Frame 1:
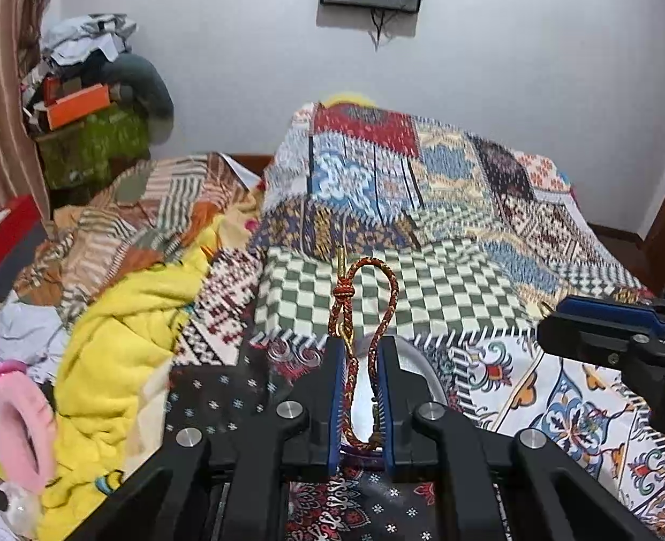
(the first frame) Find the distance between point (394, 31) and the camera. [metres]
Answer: 1.091 m
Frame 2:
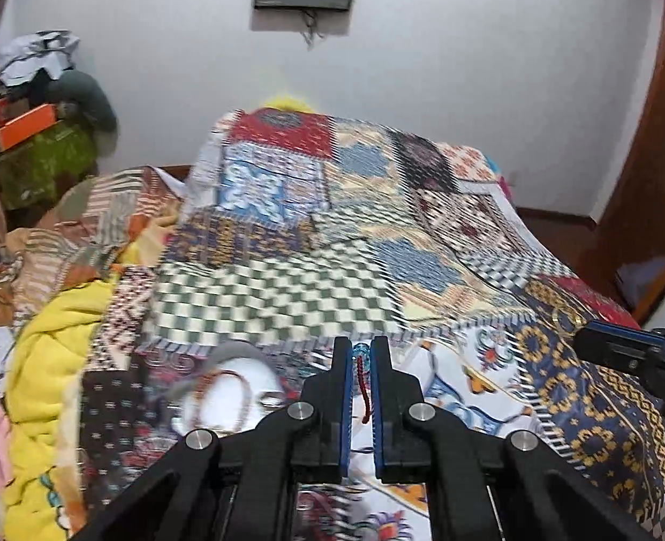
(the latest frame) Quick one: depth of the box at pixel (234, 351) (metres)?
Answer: 0.262 m
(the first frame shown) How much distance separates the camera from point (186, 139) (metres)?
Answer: 1.445 m
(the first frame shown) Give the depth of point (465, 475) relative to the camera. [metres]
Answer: 0.054 m
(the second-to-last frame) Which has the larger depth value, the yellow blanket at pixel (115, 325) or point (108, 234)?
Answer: point (108, 234)
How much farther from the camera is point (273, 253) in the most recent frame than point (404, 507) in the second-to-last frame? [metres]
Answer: 0.314 m
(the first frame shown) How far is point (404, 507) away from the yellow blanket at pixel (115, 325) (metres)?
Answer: 0.332 m
